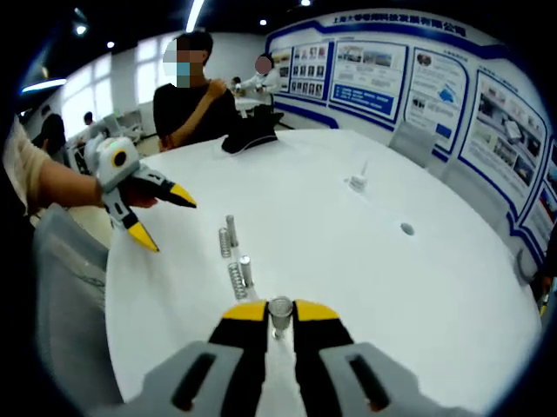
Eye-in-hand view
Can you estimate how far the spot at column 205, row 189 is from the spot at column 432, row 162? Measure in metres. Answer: 2.033 metres.
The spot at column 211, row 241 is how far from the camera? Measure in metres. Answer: 0.285 metres.
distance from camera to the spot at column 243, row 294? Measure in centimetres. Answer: 22.1 centimetres.
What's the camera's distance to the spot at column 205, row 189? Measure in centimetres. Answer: 39.7 centimetres.
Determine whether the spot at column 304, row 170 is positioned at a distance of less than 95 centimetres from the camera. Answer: Yes.
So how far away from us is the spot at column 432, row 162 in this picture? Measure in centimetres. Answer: 136.0 centimetres.
